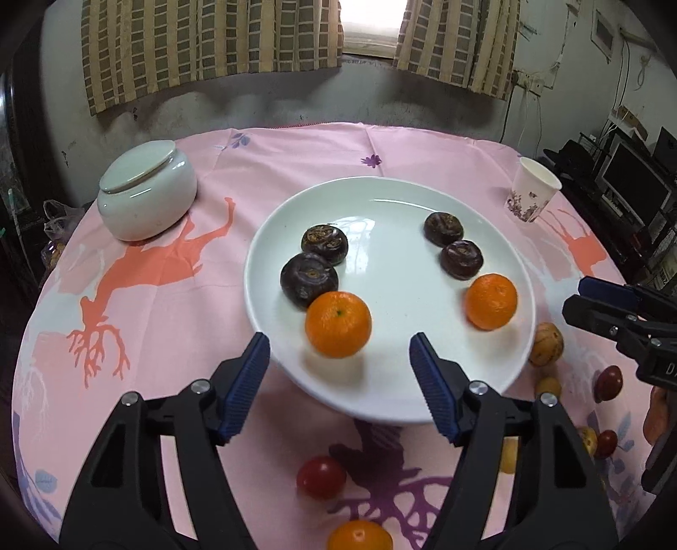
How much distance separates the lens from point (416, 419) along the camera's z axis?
0.417 ft

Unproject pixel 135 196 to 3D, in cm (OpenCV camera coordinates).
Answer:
(-21.3, -7.6, 20.3)

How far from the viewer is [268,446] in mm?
137

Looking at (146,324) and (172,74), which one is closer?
(146,324)

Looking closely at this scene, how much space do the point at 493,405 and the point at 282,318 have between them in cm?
15.6

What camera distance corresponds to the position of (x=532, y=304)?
18.1 cm

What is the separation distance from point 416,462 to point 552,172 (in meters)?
1.410

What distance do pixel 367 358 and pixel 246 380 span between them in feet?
0.364

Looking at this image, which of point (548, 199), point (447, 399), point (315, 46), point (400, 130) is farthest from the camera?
point (315, 46)

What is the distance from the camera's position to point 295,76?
68.2cm

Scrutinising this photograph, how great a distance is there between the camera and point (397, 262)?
0.240 m

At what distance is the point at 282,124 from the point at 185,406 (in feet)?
3.103

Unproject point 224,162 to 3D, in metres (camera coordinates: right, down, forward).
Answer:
(-0.172, -0.160, 0.342)

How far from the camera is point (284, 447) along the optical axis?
0.138 m

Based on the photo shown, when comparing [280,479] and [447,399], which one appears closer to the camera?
[447,399]

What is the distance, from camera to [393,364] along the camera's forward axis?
17.8cm

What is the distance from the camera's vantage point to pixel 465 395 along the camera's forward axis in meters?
0.071
